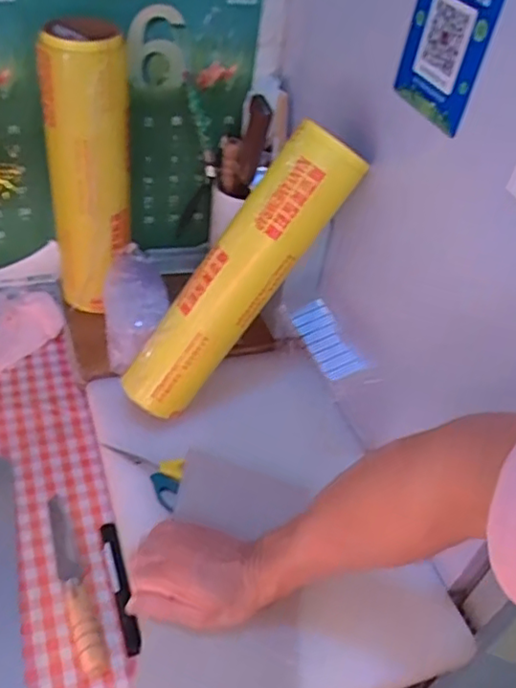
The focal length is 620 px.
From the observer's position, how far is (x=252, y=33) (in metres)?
0.852

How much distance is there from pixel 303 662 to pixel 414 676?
0.366 ft

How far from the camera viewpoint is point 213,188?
0.921 metres

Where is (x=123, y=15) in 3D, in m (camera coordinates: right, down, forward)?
(-0.170, -0.416, 0.780)

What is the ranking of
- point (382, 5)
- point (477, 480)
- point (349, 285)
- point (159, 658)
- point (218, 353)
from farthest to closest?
point (349, 285), point (382, 5), point (218, 353), point (159, 658), point (477, 480)

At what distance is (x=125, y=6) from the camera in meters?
0.771

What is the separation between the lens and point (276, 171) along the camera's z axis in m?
0.660

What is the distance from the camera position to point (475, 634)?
630 mm

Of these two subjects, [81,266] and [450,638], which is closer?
[450,638]

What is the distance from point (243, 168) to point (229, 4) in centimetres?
20.9

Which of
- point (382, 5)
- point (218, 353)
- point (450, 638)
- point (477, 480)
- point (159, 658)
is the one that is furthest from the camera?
point (382, 5)

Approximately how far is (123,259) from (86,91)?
22.2cm

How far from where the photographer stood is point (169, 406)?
0.735 metres

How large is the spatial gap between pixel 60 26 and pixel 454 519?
2.175 ft

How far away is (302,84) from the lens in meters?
1.021

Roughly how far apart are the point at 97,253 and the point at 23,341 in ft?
0.562

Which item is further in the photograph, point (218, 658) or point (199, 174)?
point (199, 174)

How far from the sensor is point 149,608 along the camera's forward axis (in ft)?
1.753

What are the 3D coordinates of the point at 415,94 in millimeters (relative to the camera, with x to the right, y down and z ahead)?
(151, -242, 607)

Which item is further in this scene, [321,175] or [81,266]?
[81,266]

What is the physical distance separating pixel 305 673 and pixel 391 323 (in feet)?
1.834

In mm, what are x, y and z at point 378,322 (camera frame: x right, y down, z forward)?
(186, -33, 970)

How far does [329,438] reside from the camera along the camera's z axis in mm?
782
